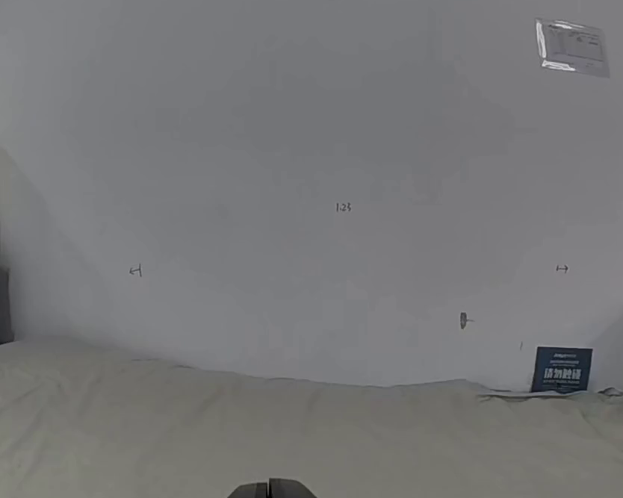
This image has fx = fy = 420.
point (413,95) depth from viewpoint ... 109.9 centimeters
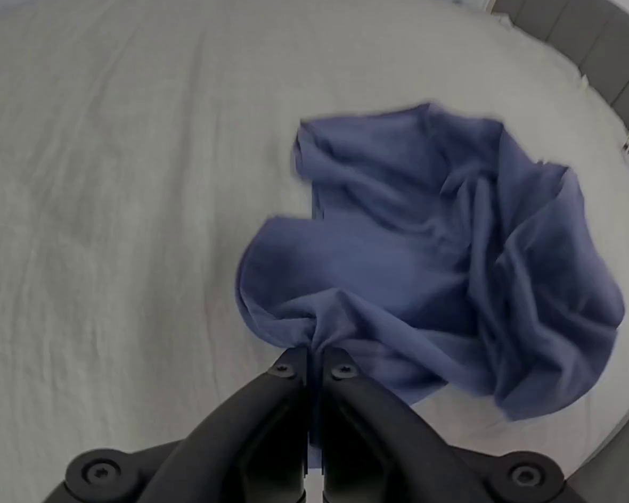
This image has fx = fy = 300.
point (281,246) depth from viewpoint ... 18.0 centimeters
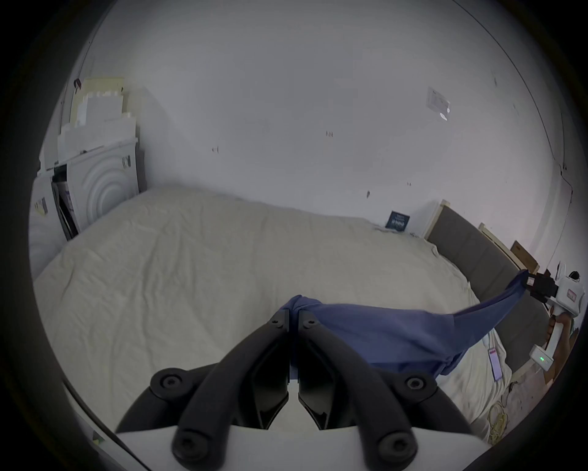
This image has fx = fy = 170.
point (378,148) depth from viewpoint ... 86.8 centimeters
